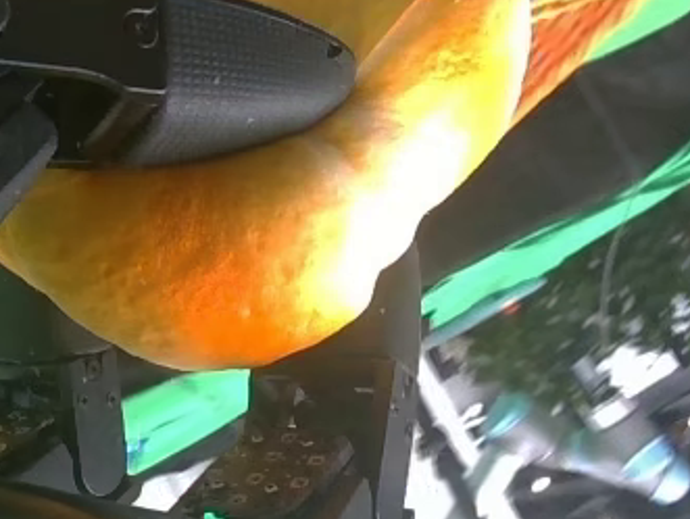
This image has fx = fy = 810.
sensor-to-surface at (632, 176) distance	1067 millimeters
sensor-to-surface at (545, 405) distance	1622 millimeters
sensor-to-surface at (684, 36) distance	1110 millimeters
